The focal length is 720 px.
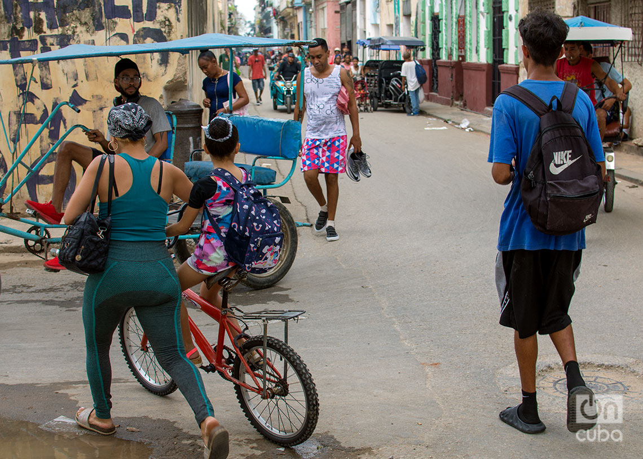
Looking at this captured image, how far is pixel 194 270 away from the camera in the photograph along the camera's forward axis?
3613 millimetres

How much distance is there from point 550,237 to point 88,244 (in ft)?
6.71

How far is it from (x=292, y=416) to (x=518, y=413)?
3.59 ft

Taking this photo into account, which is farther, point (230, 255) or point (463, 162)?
point (463, 162)

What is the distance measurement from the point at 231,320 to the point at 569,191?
1709 millimetres

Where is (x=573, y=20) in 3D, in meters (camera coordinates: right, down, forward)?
(2.87, -2.38, 8.22)

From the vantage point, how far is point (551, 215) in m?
3.14

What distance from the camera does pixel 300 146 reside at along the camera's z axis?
6133 mm

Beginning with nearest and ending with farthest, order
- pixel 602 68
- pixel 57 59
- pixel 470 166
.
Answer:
pixel 57 59 → pixel 602 68 → pixel 470 166

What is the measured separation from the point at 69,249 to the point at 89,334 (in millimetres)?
466

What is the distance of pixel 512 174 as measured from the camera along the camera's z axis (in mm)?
3324

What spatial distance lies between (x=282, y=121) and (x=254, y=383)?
324 cm

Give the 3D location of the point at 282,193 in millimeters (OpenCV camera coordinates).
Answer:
(-535, -500, 9992)

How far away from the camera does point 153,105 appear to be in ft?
20.3

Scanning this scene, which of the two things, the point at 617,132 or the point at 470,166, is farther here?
the point at 470,166

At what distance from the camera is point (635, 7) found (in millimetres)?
12289

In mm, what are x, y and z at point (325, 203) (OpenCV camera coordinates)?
(39, -279, 7754)

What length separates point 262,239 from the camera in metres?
3.49

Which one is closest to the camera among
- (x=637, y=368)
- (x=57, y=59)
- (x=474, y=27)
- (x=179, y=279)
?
(x=179, y=279)

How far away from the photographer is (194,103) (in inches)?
371

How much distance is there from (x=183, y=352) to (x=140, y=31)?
6343 mm

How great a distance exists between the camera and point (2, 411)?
3740mm
